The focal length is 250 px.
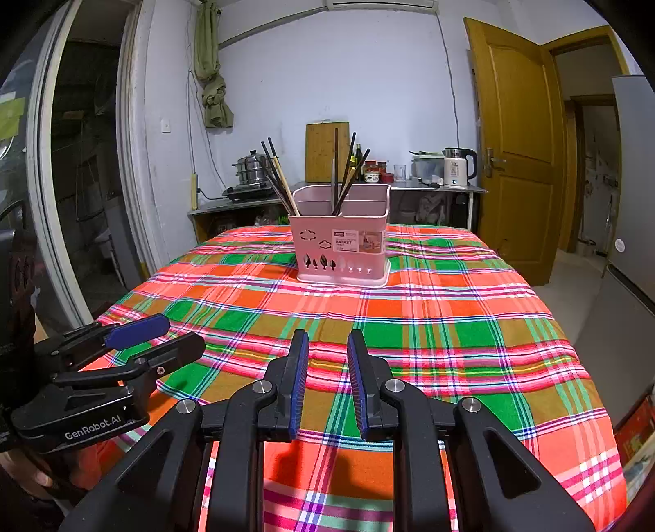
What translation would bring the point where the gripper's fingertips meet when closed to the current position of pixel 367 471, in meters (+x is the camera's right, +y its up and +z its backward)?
(0.028, -0.102, -0.007)

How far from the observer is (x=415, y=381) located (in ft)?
0.678

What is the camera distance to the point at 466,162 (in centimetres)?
115.2

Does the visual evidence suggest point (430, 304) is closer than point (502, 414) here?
No

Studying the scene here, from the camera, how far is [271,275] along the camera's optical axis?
0.424 m

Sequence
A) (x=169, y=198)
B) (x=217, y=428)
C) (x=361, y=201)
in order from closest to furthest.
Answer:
(x=217, y=428), (x=361, y=201), (x=169, y=198)

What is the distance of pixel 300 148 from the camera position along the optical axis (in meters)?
1.649

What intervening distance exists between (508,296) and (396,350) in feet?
0.651

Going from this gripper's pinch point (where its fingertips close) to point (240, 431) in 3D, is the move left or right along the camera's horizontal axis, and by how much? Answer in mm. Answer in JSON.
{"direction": "left", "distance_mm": 24}

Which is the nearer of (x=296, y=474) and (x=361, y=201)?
(x=296, y=474)

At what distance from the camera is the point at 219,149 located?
1.676 metres

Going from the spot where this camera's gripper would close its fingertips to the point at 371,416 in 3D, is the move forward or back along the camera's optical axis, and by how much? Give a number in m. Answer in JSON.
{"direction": "back", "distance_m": 0.063}

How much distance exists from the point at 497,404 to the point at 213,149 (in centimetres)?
206.3

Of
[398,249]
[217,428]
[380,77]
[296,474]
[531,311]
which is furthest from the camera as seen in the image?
[380,77]

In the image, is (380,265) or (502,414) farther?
(380,265)

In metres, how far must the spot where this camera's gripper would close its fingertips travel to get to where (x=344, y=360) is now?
0.126

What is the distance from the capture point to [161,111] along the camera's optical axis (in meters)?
1.011

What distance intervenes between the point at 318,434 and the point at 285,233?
22.75 inches

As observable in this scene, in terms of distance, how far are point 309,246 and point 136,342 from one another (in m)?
0.277

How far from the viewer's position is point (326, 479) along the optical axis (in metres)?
0.133

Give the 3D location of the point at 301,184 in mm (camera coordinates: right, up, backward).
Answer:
(-157, 593, -1589)

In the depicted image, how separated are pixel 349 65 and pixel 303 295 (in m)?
1.806

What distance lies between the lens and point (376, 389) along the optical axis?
0.250ft

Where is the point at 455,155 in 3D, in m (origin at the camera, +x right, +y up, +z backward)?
(0.729, 0.666, -1.163)

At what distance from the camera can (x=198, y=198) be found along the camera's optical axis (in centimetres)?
148.8

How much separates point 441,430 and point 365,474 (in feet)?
0.385

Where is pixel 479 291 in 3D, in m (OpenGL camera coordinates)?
(0.226, -0.025, -0.320)
